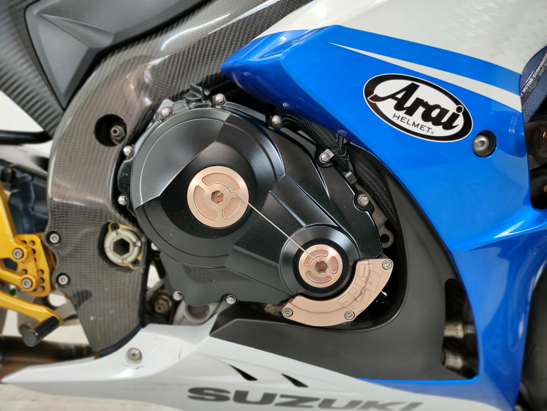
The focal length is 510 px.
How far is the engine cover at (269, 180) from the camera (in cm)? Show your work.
Edge pixels: (136, 216), (370, 216)
Actual size ≈ 23.9 cm
Apparent size = 370 - 136 = 234 px
Depth = focal length × actual size / apparent size = 510 × 23.9 / 234 = 52.1 cm
